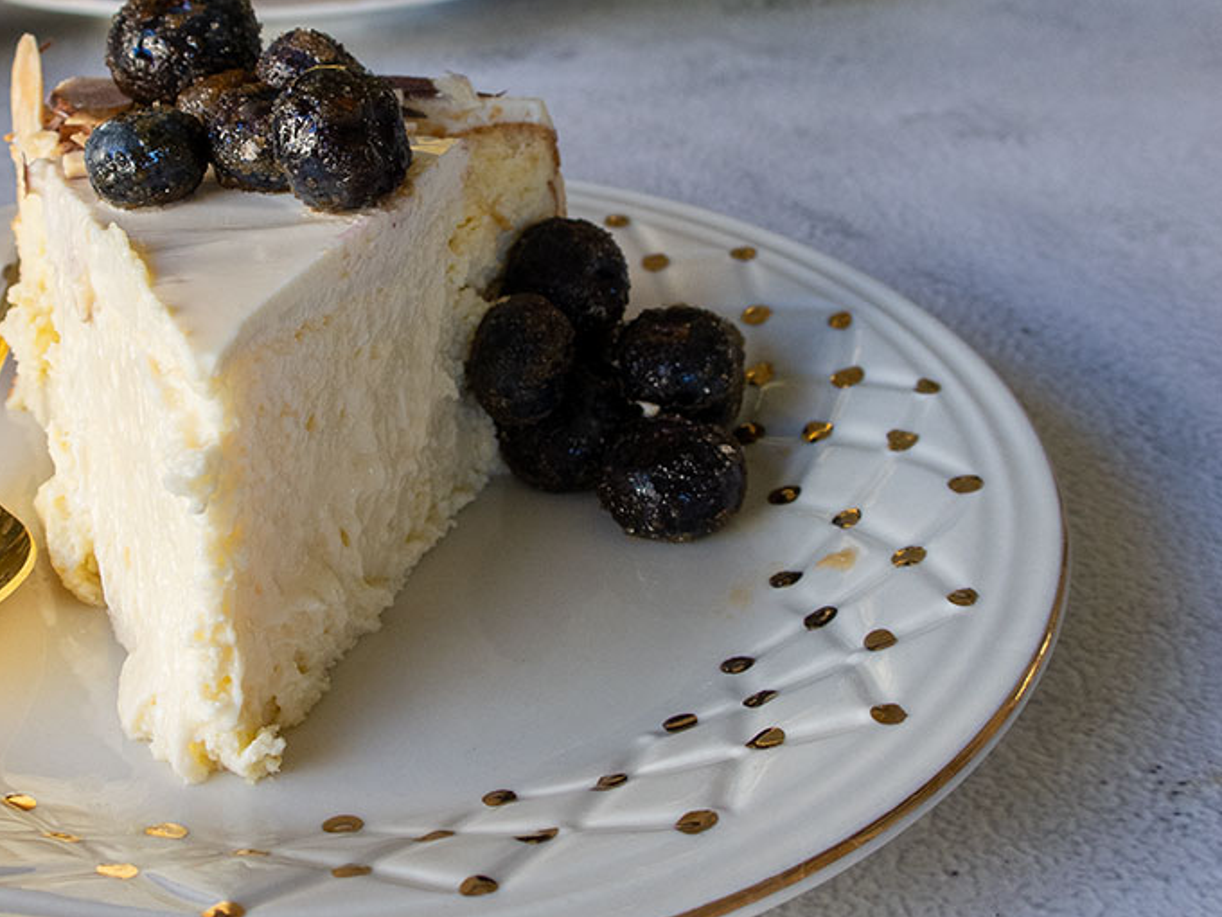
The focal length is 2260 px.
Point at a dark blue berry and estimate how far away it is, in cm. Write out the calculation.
Position in the image: (180, 38)
Edge pixels: (105, 62), (254, 17)
Apparent size = sqrt((254 - 105)^2 + (62 - 17)^2) = 156 px
Real size ≈ 2.0 cm
Depth = focal length * real size / apparent size = 2260 * 2.0 / 156 = 29.0 cm
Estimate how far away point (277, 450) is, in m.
0.264
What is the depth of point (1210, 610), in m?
0.274
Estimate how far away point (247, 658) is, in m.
0.264
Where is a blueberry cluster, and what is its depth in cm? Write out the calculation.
Position in the image: (610, 387)
Edge pixels: (509, 254), (721, 524)
Apparent size = sqrt((721 - 509)^2 + (524 - 254)^2) = 343 px
Real size ≈ 4.5 cm
Depth = focal length * real size / apparent size = 2260 * 4.5 / 343 = 29.7 cm
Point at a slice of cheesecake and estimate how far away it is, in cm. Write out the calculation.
Position in the image: (256, 407)
Edge pixels: (142, 736), (417, 89)
Apparent size = sqrt((417 - 142)^2 + (736 - 89)^2) = 703 px
Real size ≈ 8.4 cm
Depth = focal length * real size / apparent size = 2260 * 8.4 / 703 = 27.0 cm
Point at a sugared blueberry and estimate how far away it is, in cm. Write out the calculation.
Position in the image: (672, 479)
Edge pixels: (599, 484), (744, 475)
Apparent size = sqrt((744 - 599)^2 + (484 - 475)^2) = 145 px
Real size ≈ 1.8 cm
Depth = focal length * real size / apparent size = 2260 * 1.8 / 145 = 28.1 cm
